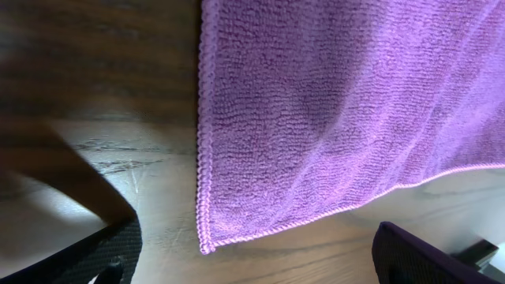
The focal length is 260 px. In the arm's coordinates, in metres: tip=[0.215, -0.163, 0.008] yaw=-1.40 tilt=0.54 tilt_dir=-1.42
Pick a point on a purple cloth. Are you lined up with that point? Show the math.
Purple cloth: pixel (351, 110)
Going straight down, the gripper lands at: (230, 204)
Offset right in the picture ≈ 0.063 m
Offset up in the picture ≈ 0.033 m
Picture right, in the arm's axes = (cos(yaw), sin(yaw)) = (cos(-1.40), sin(-1.40)) = (0.170, -0.985)
Picture up, in the arm's axes = (-sin(yaw), cos(yaw)) = (0.985, 0.170)
Move = offset right × picture right + offset up × picture up = 0.063 × (0.170, -0.985) + 0.033 × (0.985, 0.170) = (0.043, -0.056) m
Goal = tip + move = (0.215, -0.163) + (0.043, -0.056) = (0.258, -0.219) m
Length of the move = √(0.043² + (-0.056)²) = 0.071 m
Lined up (within 0.02 m)? 0.071 ≥ 0.02, so no
